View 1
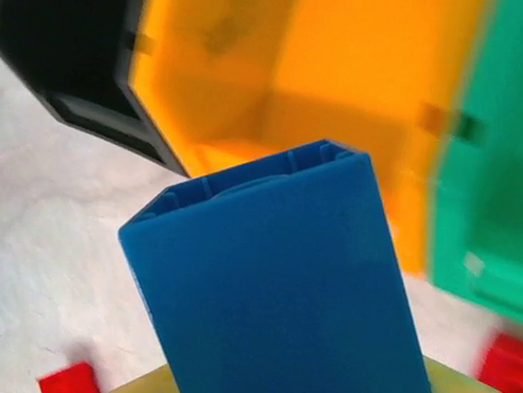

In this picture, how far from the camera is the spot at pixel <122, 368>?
325mm.

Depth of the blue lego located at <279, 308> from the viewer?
63mm.

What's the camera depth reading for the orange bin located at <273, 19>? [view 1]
224mm.

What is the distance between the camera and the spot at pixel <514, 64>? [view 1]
112mm.

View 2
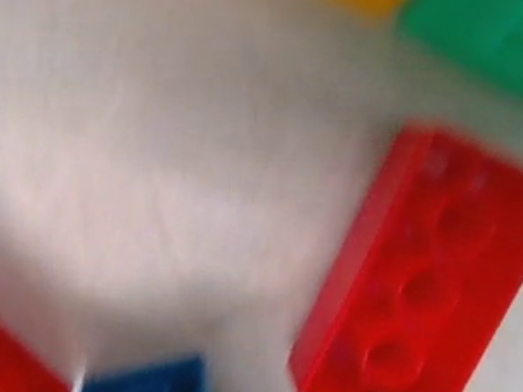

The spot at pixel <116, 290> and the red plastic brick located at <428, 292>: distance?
71mm.

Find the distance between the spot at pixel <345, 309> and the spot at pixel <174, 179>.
49mm.

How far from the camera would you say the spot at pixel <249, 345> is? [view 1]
63mm.

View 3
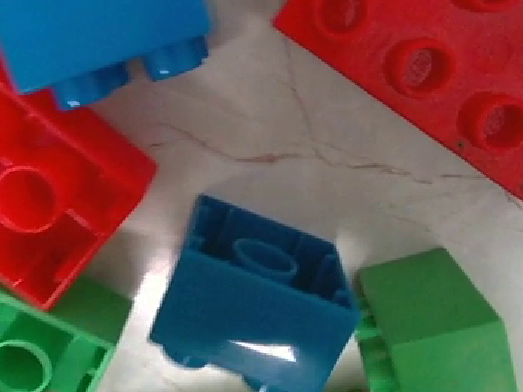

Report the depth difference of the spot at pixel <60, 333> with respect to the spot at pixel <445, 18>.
23mm.

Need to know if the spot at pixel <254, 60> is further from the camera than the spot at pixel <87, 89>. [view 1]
No.

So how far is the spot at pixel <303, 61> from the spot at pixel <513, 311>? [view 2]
79mm.

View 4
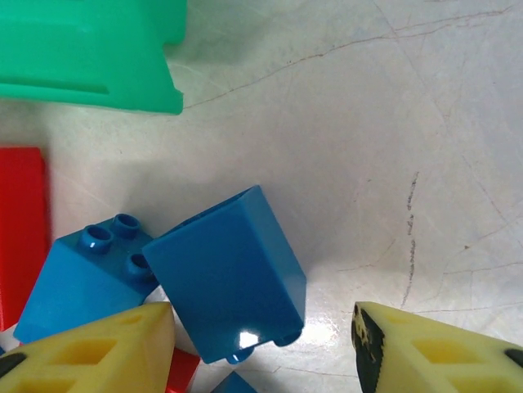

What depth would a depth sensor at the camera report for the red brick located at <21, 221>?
116mm.

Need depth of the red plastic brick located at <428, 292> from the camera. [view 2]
148mm.

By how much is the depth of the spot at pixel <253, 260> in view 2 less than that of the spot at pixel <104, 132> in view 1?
103mm.

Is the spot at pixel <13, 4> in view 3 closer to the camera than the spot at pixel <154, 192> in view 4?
Yes.

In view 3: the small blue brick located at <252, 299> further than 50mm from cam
Yes.

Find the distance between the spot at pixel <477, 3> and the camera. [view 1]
117mm.

